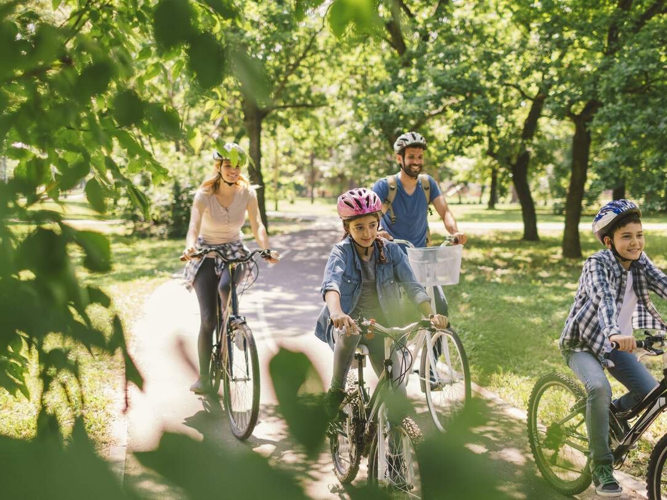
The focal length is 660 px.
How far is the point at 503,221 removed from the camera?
38871 mm

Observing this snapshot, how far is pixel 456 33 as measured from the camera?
15559mm

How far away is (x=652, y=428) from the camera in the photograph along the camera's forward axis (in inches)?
208

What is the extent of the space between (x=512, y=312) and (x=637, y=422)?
129 inches

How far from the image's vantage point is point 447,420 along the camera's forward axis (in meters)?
0.89

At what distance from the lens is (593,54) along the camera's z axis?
44.6 ft

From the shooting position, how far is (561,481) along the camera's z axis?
12.8ft

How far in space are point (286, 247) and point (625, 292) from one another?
17005 millimetres

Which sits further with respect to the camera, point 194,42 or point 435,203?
point 435,203

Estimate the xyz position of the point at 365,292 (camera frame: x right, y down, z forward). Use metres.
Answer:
(0.21, 0.27, 4.15)

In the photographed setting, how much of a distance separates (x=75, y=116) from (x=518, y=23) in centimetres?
1736

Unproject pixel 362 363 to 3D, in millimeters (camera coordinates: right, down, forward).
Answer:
(172, 660, 3815)

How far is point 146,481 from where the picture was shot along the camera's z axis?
706 mm

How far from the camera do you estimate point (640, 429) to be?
3.70 meters

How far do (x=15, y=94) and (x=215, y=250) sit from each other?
4721mm

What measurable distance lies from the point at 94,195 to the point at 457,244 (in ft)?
15.4

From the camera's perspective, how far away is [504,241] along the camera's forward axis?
80.1 ft

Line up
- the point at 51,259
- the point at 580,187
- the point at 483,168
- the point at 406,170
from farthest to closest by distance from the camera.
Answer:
the point at 483,168 → the point at 580,187 → the point at 406,170 → the point at 51,259

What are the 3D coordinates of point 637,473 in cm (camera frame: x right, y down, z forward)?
(211, 155, 449)

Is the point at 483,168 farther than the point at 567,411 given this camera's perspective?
Yes

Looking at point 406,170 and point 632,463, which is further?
point 406,170

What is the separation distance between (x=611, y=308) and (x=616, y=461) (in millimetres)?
962

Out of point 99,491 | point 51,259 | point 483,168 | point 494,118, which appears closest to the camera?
point 99,491
